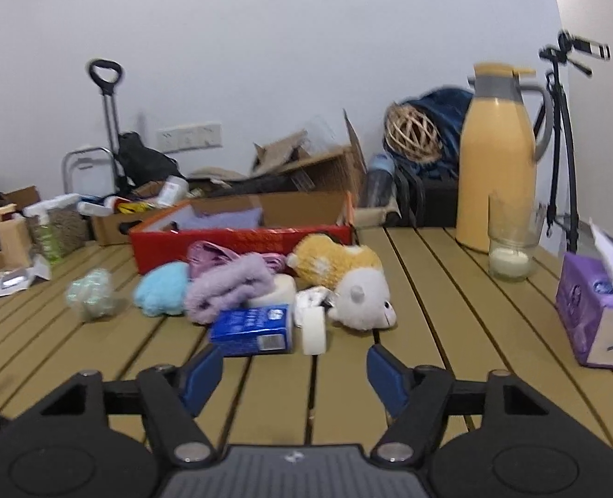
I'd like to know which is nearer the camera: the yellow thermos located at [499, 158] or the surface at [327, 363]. I'd say the surface at [327, 363].
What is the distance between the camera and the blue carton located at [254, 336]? Roughly 30.0 centimeters.
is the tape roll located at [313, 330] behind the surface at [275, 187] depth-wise No
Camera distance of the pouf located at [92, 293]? I'd estimate 35.4 centimeters.
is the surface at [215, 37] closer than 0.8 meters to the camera No
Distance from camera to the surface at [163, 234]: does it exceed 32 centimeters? Yes
